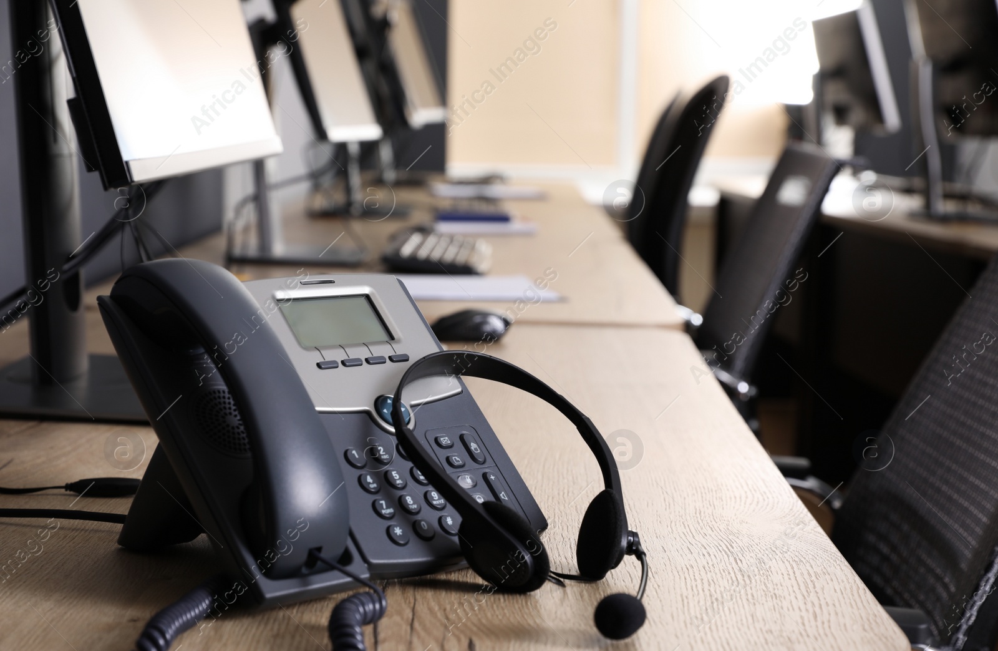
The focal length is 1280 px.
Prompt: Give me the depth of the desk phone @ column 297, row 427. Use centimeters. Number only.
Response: 70

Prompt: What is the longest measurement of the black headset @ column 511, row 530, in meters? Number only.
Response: 0.20

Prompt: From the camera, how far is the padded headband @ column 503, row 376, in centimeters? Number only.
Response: 81

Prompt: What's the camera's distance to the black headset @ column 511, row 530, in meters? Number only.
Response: 0.72

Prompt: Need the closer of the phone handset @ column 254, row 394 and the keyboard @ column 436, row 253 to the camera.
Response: phone handset

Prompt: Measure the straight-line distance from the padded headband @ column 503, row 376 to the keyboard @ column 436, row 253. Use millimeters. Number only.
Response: 955

